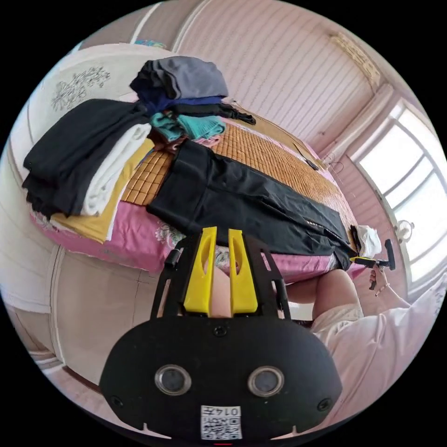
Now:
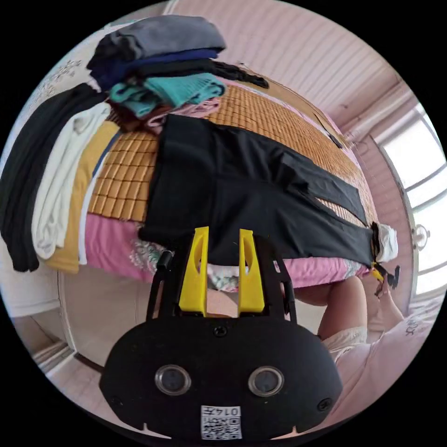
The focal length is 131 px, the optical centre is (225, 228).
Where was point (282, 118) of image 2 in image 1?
[265, 149]
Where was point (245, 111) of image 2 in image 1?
[236, 145]
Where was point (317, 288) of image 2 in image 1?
[306, 285]
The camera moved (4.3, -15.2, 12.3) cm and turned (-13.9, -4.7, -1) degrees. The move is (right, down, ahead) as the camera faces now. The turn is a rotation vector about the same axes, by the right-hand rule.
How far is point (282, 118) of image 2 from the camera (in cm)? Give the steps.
Match in image 1: (265, 149)
Lens distortion: too large to triangulate
Depth by eye: about 63.6 cm
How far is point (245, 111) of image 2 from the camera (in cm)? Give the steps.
Match in image 1: (236, 145)
Lens distortion: too large to triangulate
Depth by eye: about 52.4 cm
